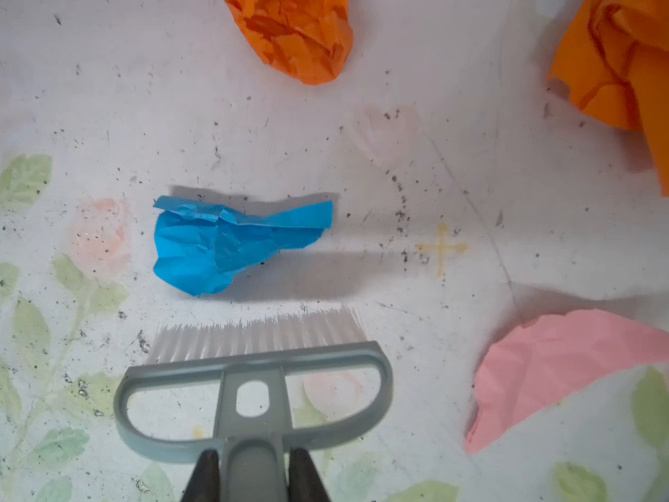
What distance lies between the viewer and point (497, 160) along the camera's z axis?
21.2cm

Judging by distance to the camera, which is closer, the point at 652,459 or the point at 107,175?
the point at 107,175

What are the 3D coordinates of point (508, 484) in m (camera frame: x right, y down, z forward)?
(0.091, 0.119, 0.219)

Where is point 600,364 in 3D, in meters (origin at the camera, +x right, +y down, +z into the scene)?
(0.128, 0.054, 0.213)

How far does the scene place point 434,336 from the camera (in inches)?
8.39

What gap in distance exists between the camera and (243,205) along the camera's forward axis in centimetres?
20.3

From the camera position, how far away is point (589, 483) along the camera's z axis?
0.727 ft

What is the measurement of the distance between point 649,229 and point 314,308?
0.169 metres

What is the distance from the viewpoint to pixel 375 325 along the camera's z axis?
0.690ft

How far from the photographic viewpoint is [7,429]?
195 millimetres

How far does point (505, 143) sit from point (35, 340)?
0.971 feet

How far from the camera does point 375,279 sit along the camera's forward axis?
21.0 cm

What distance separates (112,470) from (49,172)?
7.17 inches

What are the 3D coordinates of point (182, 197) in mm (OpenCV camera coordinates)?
(-90, -29, 199)

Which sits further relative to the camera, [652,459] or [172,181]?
[652,459]

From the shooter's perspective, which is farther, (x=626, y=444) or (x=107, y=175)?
(x=626, y=444)

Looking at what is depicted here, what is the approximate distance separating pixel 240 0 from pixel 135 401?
22.1cm

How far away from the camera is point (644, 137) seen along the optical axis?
21.6 cm

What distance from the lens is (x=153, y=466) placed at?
204 mm

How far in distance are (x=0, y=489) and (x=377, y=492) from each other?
0.820 feet

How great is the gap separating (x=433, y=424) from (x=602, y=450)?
84 millimetres
